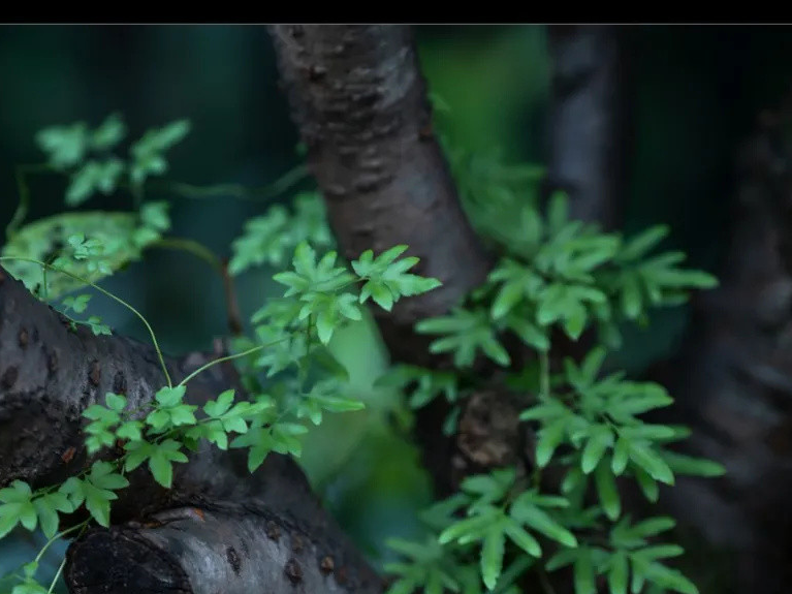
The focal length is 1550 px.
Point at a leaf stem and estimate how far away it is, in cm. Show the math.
Pixel: (109, 295)
Edges: (2, 255), (169, 376)
Span in pixels = √((169 - 2)² + (376 - 255)²) = 206 px
Real span ≈ 7.5 cm
Depth = focal length · real span / span in pixels = 1550 · 7.5 / 206 = 56.4 cm
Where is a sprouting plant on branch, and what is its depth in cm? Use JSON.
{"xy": [286, 389], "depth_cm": 65.0}
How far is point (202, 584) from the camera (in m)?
0.548
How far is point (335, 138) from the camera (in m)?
0.658
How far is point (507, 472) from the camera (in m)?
0.648
